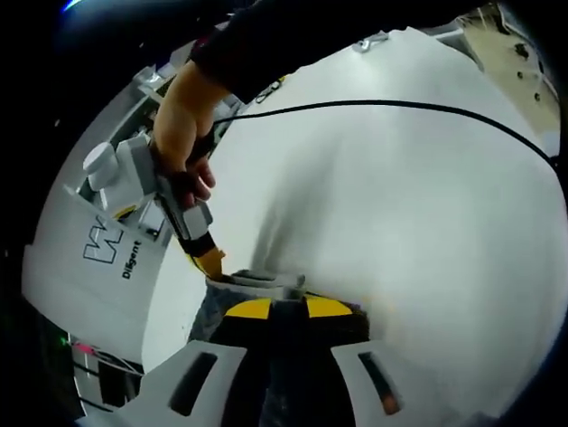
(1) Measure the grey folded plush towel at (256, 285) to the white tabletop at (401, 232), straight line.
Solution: About 5.4 in.
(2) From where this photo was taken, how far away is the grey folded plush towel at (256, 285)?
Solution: About 6.6 in.
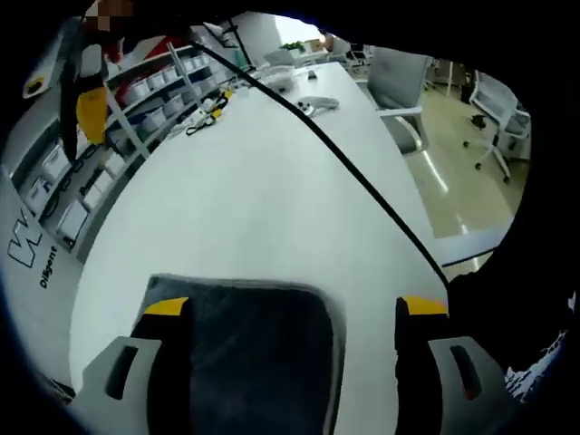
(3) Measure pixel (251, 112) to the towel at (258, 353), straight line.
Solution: About 30.0 in.
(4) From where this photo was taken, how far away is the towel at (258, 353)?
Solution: About 6.7 in.
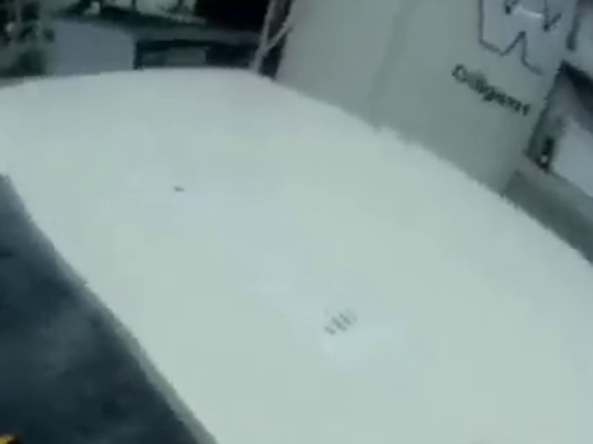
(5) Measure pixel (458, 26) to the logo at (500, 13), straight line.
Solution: About 11.7 in.
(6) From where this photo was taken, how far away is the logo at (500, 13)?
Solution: About 74.3 in.
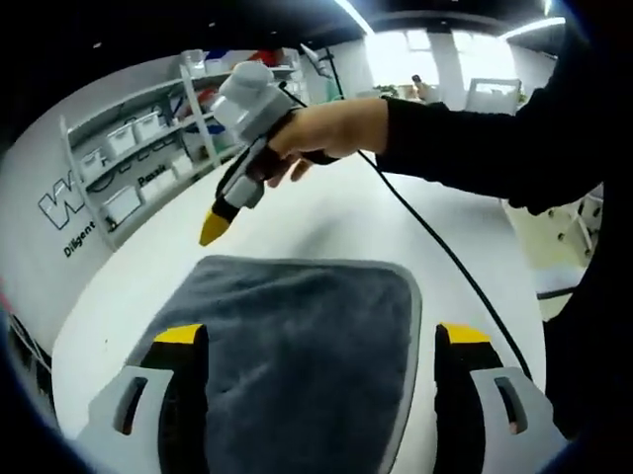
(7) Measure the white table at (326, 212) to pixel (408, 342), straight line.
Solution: About 9.6 in.
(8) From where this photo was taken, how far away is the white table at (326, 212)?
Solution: About 13.6 in.
